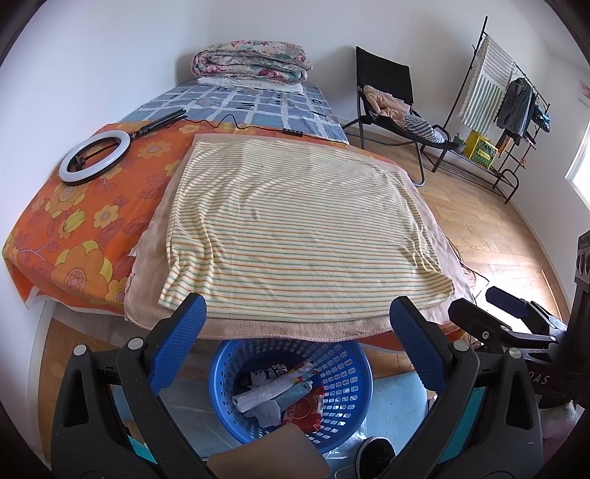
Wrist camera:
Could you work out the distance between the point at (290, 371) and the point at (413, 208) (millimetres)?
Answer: 503 millimetres
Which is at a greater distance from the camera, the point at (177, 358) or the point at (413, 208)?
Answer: The point at (413, 208) is further away.
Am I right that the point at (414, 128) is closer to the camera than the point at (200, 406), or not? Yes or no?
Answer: no
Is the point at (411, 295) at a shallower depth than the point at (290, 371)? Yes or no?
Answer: yes
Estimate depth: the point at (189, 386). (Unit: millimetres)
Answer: I'd estimate 406 millimetres.
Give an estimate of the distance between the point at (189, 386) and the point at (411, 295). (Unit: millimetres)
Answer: Somewhere around 528 millimetres.
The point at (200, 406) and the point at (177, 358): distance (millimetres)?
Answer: The distance is about 491 millimetres.
